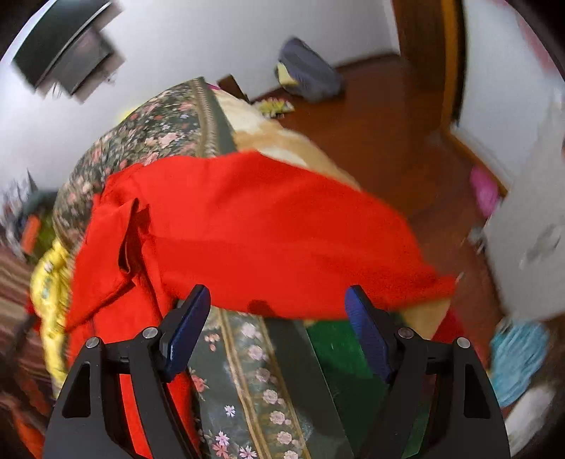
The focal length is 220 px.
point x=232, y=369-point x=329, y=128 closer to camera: Point x=232, y=369.
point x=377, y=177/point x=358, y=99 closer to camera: Point x=377, y=177.
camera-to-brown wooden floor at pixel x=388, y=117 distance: 95.3 centimeters.
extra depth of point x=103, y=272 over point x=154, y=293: 4.7 centimeters.
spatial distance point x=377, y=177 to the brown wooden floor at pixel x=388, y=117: 46.7 centimeters.
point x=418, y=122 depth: 86.9 centimeters.
